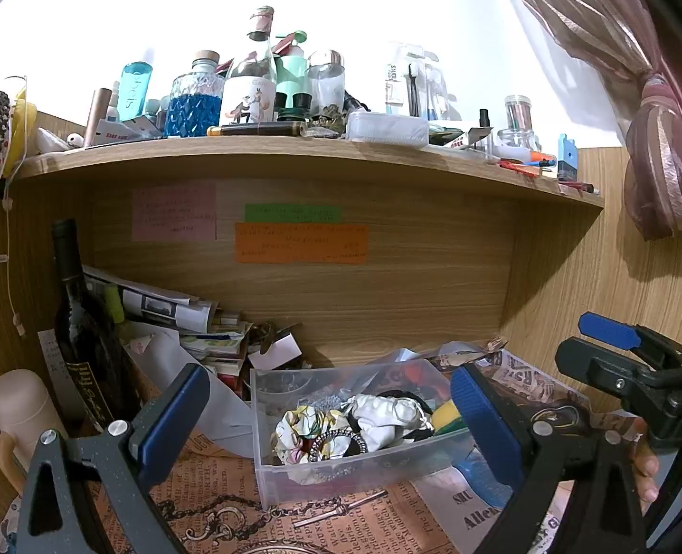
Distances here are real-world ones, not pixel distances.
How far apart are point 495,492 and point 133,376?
42.1 cm

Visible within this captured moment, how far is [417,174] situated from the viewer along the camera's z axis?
29.5cm

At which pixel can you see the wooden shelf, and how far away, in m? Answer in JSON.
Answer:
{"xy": [312, 150], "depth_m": 0.209}

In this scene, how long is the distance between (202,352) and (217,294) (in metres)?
0.133

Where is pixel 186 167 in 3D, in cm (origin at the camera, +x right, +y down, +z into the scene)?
(-16.1, -11.6, 26.0)

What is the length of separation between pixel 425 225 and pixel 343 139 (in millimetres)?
302

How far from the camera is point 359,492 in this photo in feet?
0.813

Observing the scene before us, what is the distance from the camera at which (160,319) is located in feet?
0.963

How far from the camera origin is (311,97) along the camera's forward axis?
11.16 inches

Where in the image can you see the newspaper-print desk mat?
(331, 537)

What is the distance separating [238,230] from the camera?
416 mm

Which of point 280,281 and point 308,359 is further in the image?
point 308,359

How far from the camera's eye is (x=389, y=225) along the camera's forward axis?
1.524 ft

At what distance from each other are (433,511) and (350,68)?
614 millimetres

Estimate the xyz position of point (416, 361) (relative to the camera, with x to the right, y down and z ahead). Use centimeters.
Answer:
(11.4, 12.6, 41.3)

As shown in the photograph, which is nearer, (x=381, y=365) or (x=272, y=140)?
(x=272, y=140)

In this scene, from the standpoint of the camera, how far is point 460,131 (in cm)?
24.4

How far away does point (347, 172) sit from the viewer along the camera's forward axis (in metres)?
0.315
